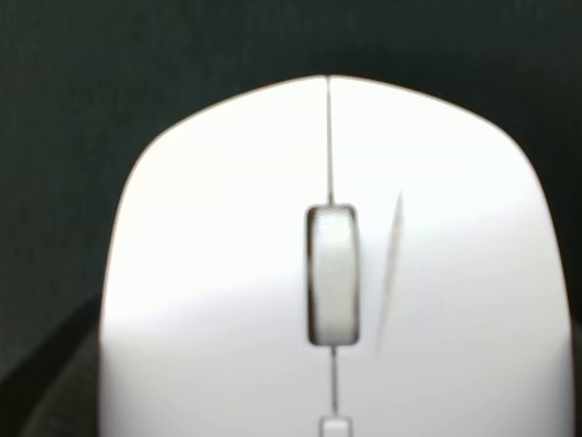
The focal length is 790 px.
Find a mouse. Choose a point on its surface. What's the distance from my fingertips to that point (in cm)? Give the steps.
Where the fingertips would meet: pixel (332, 330), depth ≈ 12.0 cm
Mouse: pixel (335, 266), depth ≈ 9.2 cm
Forward = object depth - fingertip depth = 9.2 - 12.0 = -2.8 cm
Right of the fingertips ≈ -0.1 cm
Down from the fingertips ≈ -1.4 cm
Total distance = sqrt(forward^2 + right^2 + down^2) = sqrt((-2.8)^2 + (-0.1)^2 + (-1.4)^2) = 3.1 cm
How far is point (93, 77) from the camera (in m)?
0.113
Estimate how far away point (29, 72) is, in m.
0.112
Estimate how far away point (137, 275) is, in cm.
9.3
